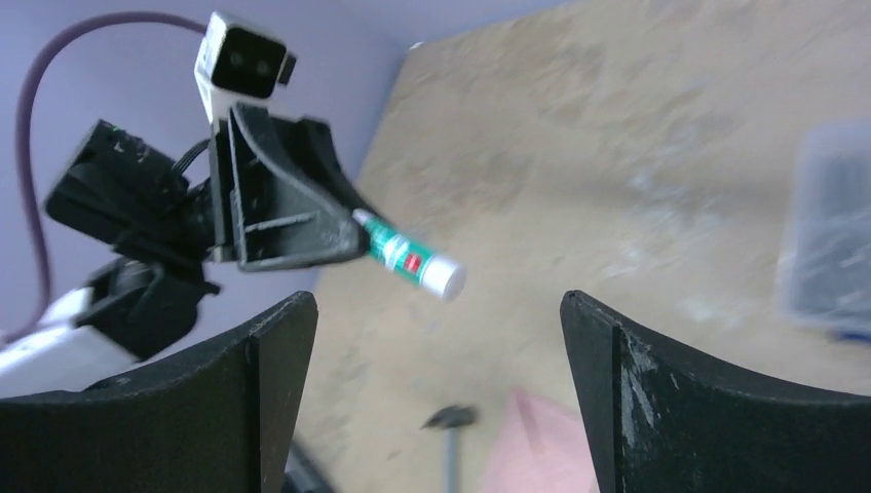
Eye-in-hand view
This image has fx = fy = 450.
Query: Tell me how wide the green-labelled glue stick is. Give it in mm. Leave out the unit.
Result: 18
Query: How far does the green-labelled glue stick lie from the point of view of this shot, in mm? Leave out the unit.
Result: 211
